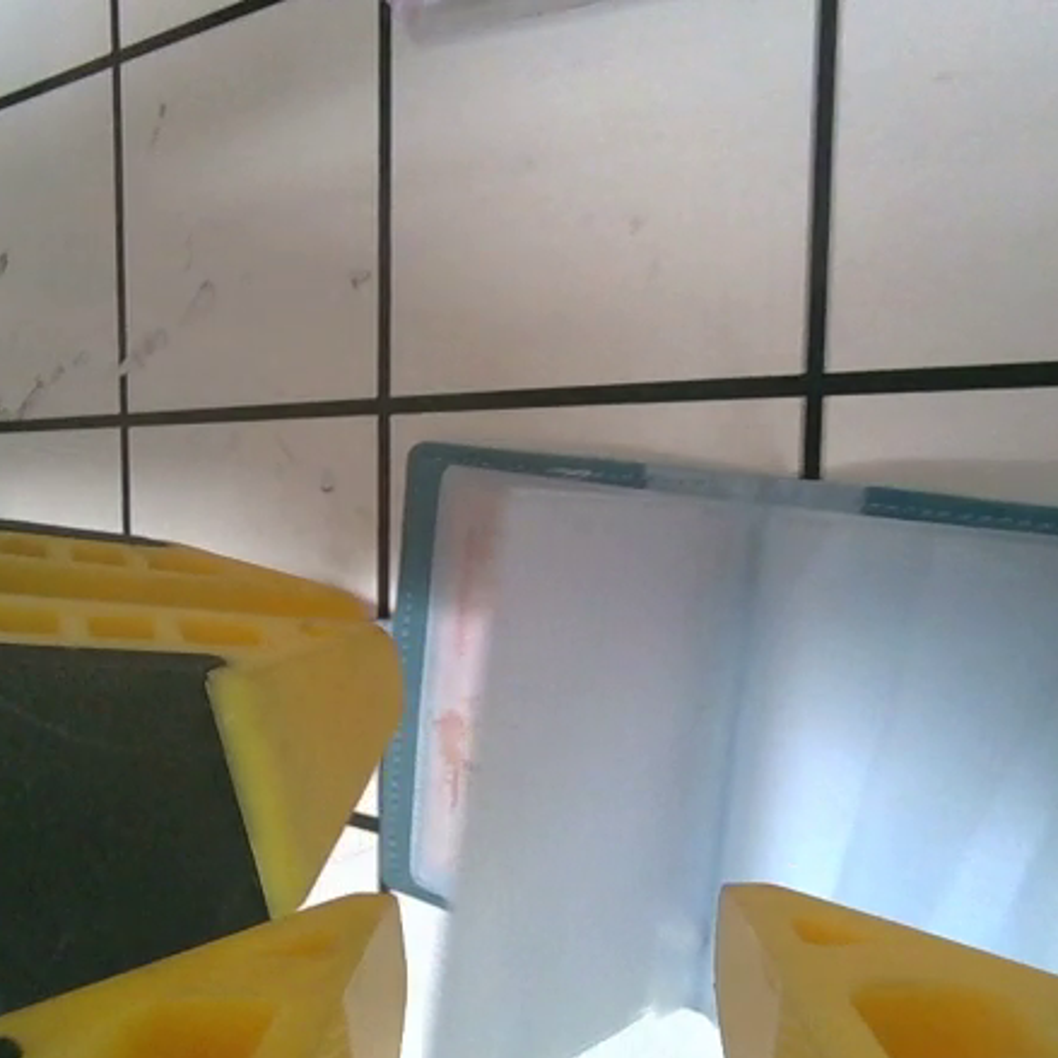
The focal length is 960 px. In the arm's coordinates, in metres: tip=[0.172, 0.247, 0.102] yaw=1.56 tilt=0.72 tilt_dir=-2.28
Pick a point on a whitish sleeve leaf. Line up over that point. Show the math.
Whitish sleeve leaf: at (589, 796)
Going straight down, the gripper lands at: (836, 767)
Error right in the picture ≈ -0.048 m
Error up in the picture ≈ -0.011 m
Picture right, in the arm's axes = (cos(yaw), sin(yaw)) = (cos(1.56), sin(1.56)) = (0.011, 1.000)
Picture up, in the arm's axes = (-sin(yaw), cos(yaw)) = (-1.000, 0.011)
Move = error right × picture right + error up × picture up = -0.048 × (0.011, 1.000) + (-0.011) × (-1.000, 0.011) = (0.010, -0.048) m
Target = tip + move = (0.172, 0.247) + (0.010, -0.048) = (0.182, 0.199) m
Distance to move = √(0.010² + (-0.048)²) = 0.049 m
Already lined up (within 0.02 m)? 0.049 ≥ 0.02, so no
